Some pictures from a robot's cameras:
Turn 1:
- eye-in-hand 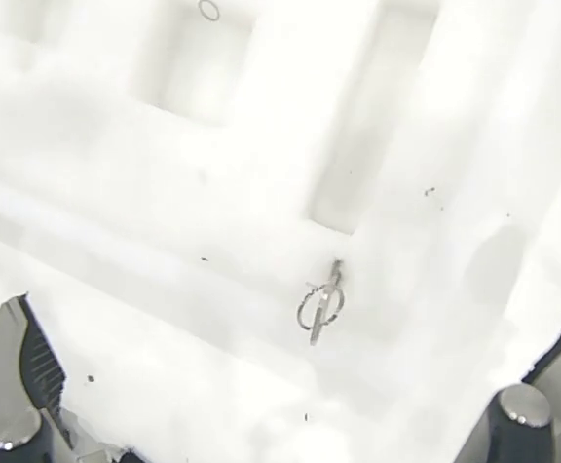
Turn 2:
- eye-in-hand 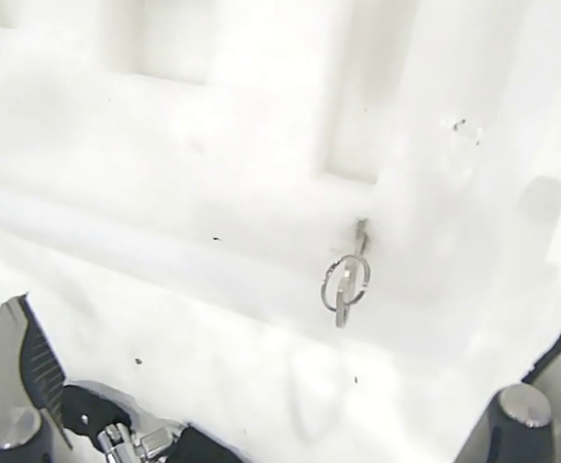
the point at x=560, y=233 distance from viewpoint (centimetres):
18
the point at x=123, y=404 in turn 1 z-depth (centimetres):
27
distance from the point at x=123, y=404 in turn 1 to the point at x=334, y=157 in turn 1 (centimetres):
19
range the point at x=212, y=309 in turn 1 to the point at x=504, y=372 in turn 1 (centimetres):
15
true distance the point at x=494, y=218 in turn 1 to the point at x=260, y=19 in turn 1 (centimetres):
14
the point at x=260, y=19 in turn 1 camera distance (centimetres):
21
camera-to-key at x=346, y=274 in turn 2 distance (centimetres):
18
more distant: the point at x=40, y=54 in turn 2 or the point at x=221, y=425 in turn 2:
point at x=221, y=425 in turn 2
